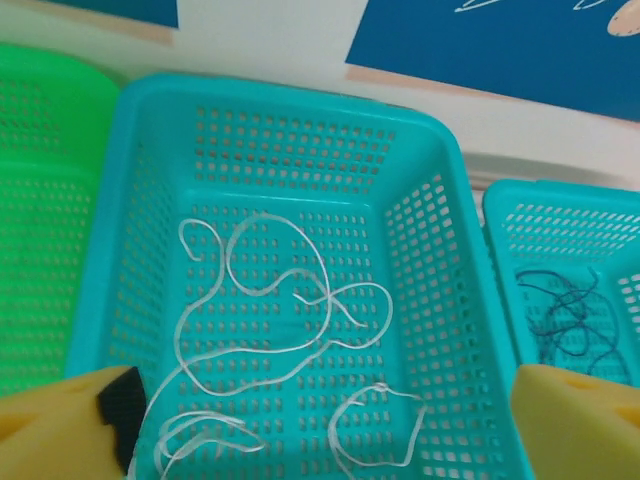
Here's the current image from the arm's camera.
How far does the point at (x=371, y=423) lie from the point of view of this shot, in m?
Somewhere near 0.313 metres.
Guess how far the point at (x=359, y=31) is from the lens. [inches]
Depth: 11.0 inches.
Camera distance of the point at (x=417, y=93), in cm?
Depth: 33.4 centimetres.
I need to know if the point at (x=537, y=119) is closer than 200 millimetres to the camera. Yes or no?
no
